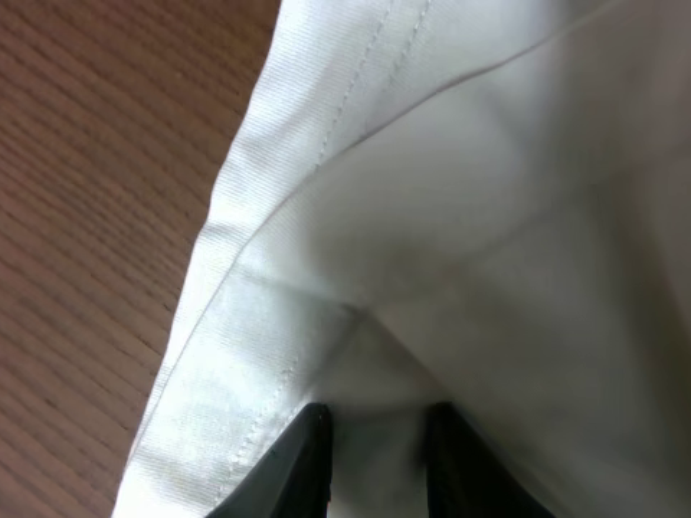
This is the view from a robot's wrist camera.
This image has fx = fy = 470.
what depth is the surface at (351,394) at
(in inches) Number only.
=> 3.8
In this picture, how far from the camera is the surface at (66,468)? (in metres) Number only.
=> 0.122
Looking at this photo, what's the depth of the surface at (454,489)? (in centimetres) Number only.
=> 6.7
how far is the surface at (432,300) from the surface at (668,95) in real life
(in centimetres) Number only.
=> 5.5
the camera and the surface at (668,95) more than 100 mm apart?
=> no
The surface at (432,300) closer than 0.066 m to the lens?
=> no
